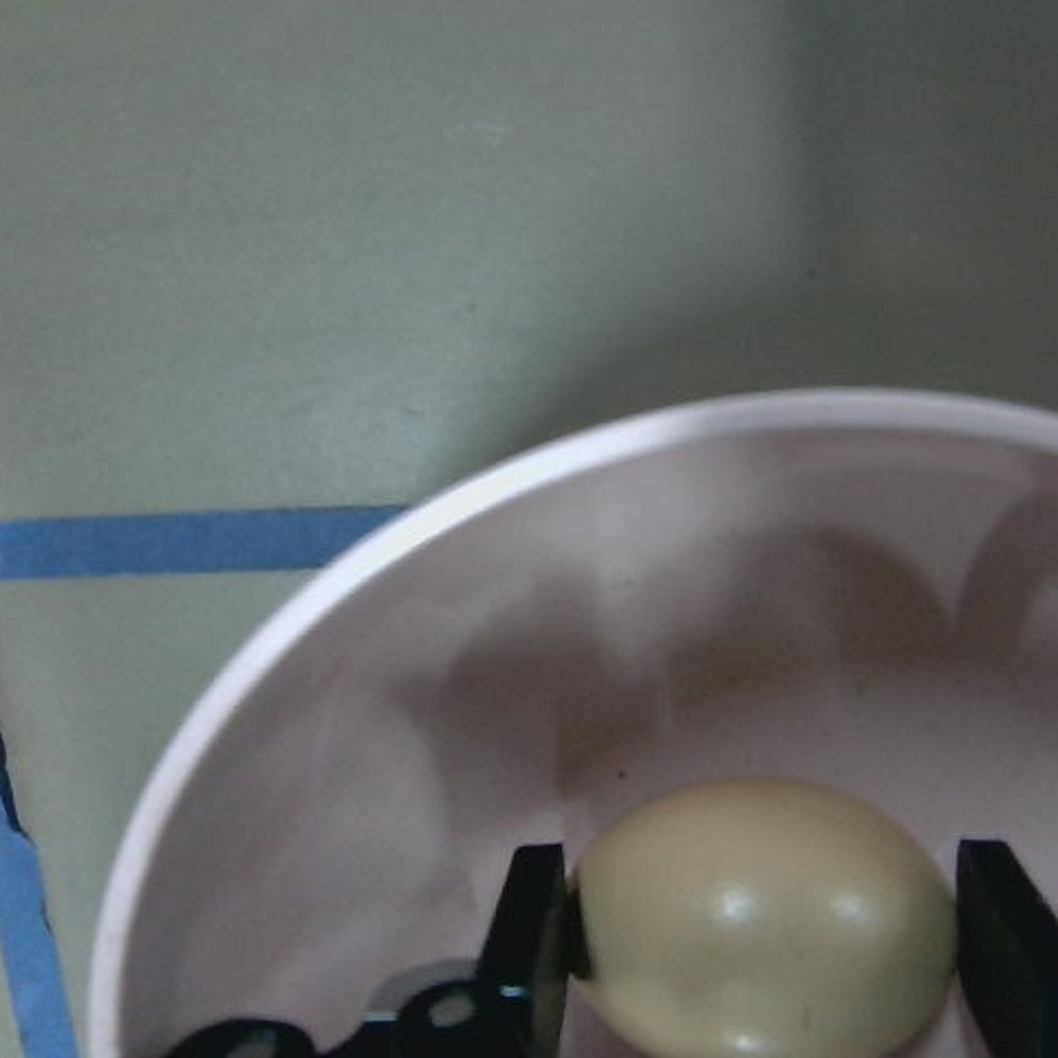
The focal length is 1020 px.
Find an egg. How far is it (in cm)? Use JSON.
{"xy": [763, 915], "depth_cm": 14.2}
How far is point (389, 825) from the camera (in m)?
0.149
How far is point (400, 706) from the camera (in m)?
0.143
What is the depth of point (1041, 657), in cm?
15.2
